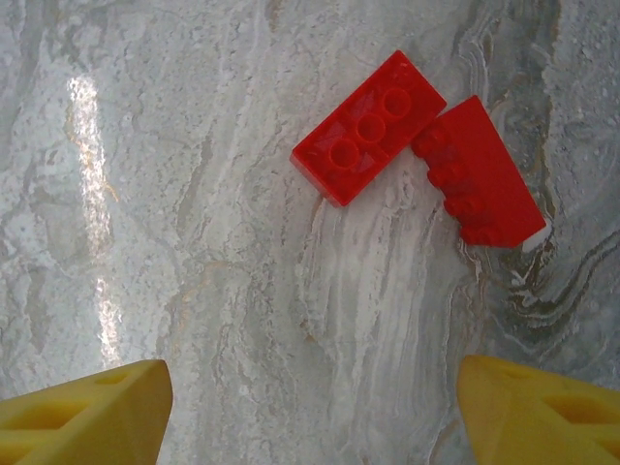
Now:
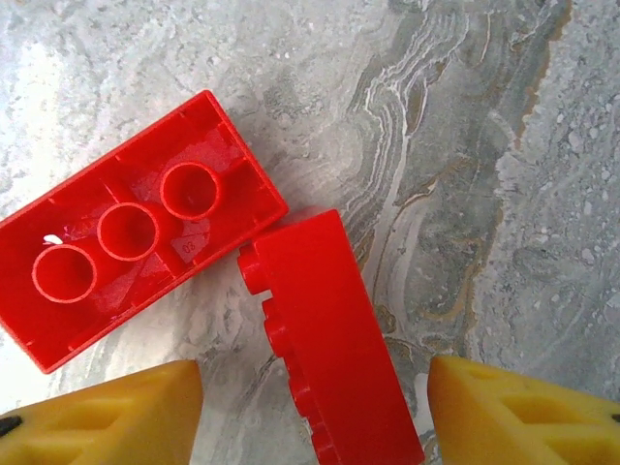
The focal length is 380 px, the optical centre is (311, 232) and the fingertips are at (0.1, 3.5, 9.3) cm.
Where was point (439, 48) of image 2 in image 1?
[495, 13]
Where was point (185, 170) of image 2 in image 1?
[390, 93]
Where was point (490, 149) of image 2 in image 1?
[536, 66]
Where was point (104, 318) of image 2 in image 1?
[362, 178]
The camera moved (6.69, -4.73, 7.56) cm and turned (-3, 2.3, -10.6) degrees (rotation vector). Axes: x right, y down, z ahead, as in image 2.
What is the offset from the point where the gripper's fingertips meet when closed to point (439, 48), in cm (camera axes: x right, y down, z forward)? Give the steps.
Match in image 1: (495, 13)
Lens distortion: too large to triangulate
Depth ≈ 11.2 cm
Right of the camera = (x - centre x) × depth / focal length = (439 - 311) × 11.2 / 380 = 3.8 cm
Down from the camera = (y - centre y) × depth / focal length = (48 - 232) × 11.2 / 380 = -5.4 cm
Offset = (right, down, depth) - fingertips = (3.8, -5.4, 11.2) - (0.1, 3.5, 9.3) = (3.7, -8.9, 1.9) cm
Would the fingertips close on that exact spot? no
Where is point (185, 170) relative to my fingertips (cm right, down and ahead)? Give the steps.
Match in image 1: (390, 93)
Lens distortion: small
Without the rotation = (390, 93) rotated by (3, -2.3, 10.6) degrees = (402, 87)
Disparity in x = 402 - 185 = 217 px
Pixels from centre = 402 - 311 = 91 px
Depth = (focal length × move right - pixels from centre × move ahead) / disparity = (380 × 6.69 - 91 × 7.56) / 217 = (2542.2 - 687.96) / 217 = 1854.24 / 217 = 8.5 cm
Right of the camera = (x - centre x) × depth / focal length = (185 - 311) × 8.5 / 380 = -2.8 cm
Down from the camera = (y - centre y) × depth / focal length = (170 - 232) × 8.5 / 380 = -1.4 cm
Offset = (right, down, depth) - fingertips = (-2.8, -1.4, 8.5) - (0.1, 3.5, 9.3) = (-2.9, -4.9, -0.8) cm
Would the fingertips close on that exact spot? no
